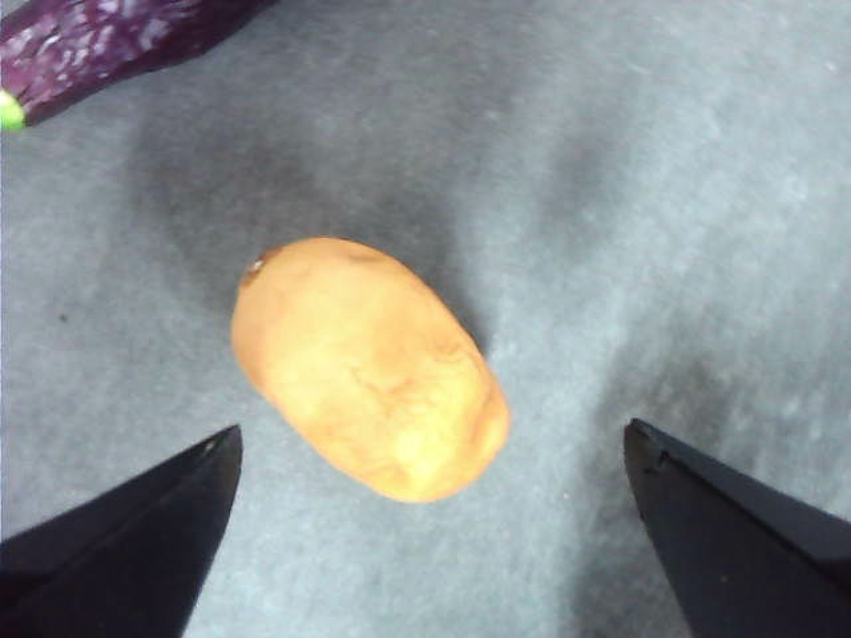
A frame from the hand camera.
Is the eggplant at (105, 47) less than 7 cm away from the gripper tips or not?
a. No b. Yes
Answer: a. No
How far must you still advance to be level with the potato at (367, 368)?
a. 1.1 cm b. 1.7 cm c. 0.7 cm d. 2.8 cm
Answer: d. 2.8 cm
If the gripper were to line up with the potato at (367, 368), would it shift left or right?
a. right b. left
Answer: b. left
